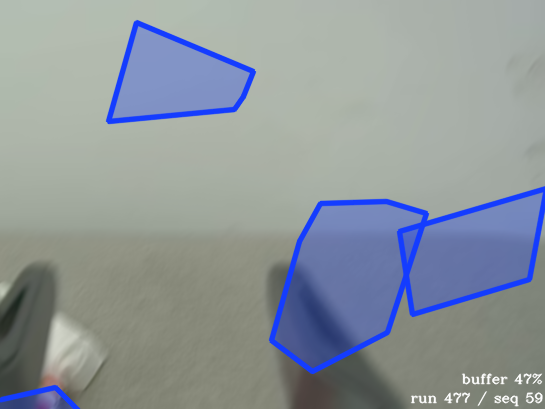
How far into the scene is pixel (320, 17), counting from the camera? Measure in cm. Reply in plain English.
About 60.2 centimeters from the camera.
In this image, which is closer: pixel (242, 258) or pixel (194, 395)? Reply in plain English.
Pretty sure it's pixel (194, 395).
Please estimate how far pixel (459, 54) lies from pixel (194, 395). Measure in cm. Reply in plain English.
I'd say 48.9 centimeters.
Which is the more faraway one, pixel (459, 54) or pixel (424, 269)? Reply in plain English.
The more distant is pixel (459, 54).
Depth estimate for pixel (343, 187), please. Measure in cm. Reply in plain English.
It's about 68.9 centimeters away.
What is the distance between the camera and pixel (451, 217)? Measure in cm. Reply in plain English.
The depth is 71.9 centimeters.
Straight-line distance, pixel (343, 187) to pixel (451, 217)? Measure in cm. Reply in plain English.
14.1 centimeters or so.
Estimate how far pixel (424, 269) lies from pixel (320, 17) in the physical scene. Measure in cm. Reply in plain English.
Straight line: 29.7 centimeters.
